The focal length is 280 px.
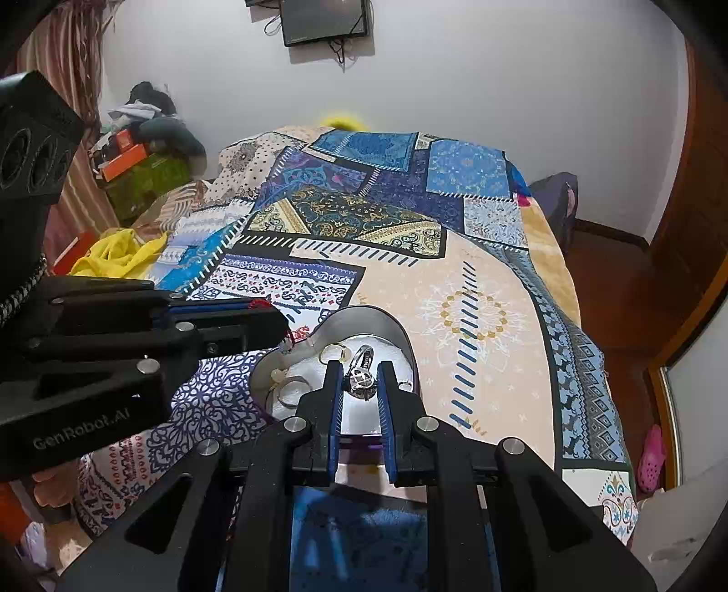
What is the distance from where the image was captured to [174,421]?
0.550 ft

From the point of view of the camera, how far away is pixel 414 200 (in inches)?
21.23

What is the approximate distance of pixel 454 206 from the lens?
522 millimetres

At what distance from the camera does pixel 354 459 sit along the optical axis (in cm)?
13.4

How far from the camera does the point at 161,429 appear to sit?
0.525ft

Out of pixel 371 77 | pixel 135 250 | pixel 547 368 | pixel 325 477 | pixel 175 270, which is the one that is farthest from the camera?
pixel 371 77

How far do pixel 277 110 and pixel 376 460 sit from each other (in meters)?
1.58

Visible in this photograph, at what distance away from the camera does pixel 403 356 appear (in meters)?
0.17

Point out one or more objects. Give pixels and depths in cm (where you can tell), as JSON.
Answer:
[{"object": "dark screen", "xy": [326, 20]}, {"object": "small pale bead", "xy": [276, 375], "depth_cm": 16.5}, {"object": "silver ring", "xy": [360, 375]}, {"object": "patchwork quilt", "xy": [463, 300], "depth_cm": 21.8}, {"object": "heart-shaped tin", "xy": [364, 318], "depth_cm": 18.9}, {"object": "thin gold ring", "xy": [334, 352]}]

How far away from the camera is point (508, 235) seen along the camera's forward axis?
455mm

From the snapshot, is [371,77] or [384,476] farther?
[371,77]

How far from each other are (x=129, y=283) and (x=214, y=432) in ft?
0.37

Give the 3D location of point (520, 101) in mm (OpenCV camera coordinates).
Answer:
(787, -942, 901)

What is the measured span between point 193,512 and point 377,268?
25.1 cm

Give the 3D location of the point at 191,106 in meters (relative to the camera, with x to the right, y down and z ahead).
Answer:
(-0.985, -1.175, 1.181)

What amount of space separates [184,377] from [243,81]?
5.404 ft

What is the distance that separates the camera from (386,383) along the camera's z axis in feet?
0.33

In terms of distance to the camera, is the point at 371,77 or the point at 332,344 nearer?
the point at 332,344
